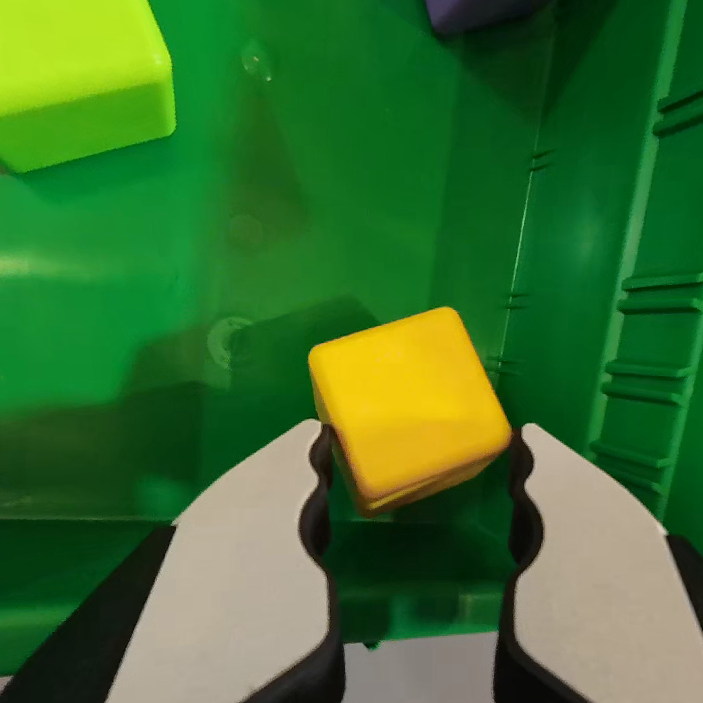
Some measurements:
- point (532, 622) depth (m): 0.068
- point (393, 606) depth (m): 0.133
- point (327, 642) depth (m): 0.068
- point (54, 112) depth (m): 0.125
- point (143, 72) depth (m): 0.124
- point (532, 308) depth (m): 0.185
